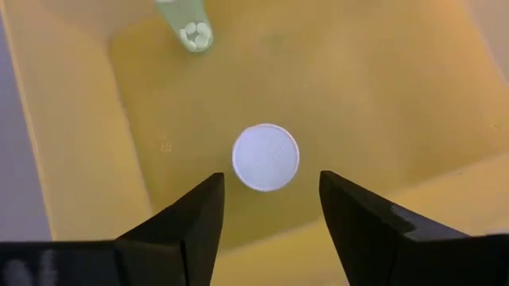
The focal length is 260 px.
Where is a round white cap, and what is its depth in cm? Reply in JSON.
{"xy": [266, 156], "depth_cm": 9.6}
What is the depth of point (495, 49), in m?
0.149
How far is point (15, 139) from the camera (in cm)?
16.8
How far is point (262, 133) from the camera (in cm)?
9.7
